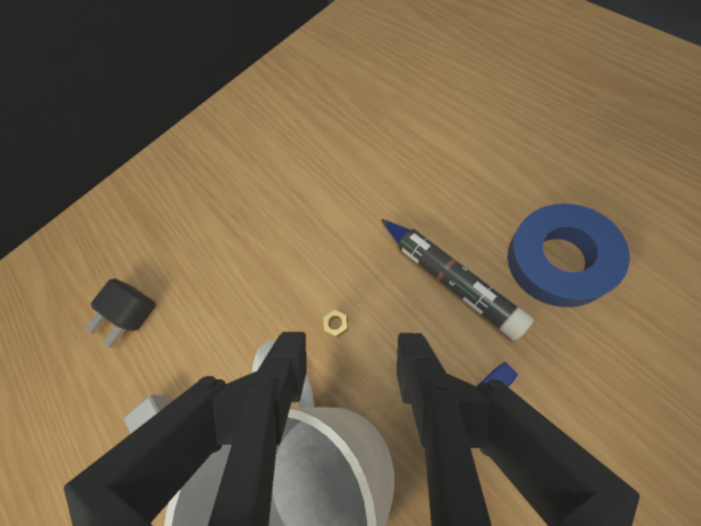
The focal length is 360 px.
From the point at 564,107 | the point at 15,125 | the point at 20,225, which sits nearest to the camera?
the point at 564,107

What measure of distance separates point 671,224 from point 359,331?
22.5cm

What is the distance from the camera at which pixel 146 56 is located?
1.697ft

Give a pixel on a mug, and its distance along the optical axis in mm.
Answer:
(307, 471), 222 mm

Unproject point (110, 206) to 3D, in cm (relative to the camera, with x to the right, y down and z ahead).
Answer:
(-22.6, -5.3, 33.7)

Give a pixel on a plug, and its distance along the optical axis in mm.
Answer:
[119, 309], 266 mm

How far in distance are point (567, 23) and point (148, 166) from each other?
41.3 centimetres

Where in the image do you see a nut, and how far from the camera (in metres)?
[331, 318], 0.254 metres

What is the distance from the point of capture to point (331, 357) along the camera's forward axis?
249 mm

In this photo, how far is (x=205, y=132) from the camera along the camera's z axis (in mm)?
352

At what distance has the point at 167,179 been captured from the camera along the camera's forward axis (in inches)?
13.28

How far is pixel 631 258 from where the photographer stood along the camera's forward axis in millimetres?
240

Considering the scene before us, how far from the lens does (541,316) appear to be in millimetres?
236

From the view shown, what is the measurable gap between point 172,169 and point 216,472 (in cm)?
28.0

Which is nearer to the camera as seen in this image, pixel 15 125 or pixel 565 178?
pixel 565 178

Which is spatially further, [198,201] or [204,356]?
[198,201]

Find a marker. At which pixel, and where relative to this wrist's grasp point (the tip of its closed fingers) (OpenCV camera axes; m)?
(461,281), offset (0.073, -0.022, 0.101)

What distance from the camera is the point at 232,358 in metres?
0.261

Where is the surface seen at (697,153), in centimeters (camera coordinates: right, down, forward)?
(25.1, -7.9, 25.9)

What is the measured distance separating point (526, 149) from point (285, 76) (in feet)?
0.791

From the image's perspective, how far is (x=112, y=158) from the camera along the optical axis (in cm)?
57.9
